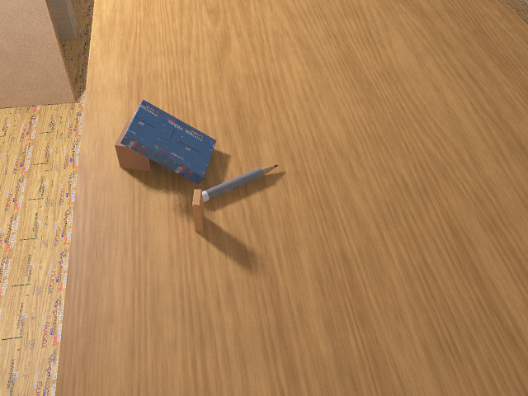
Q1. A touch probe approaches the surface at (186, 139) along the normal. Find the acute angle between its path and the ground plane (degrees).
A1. 60°.

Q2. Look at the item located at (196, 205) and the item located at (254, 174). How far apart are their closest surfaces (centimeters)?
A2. 1.8 centimetres.

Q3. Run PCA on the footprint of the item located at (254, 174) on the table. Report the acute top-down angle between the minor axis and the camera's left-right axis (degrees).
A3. 56°.

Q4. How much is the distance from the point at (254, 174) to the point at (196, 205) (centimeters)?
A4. 12.0 centimetres.

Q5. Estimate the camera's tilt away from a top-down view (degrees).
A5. 42°.

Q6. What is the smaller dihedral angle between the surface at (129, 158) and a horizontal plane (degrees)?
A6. 90°.

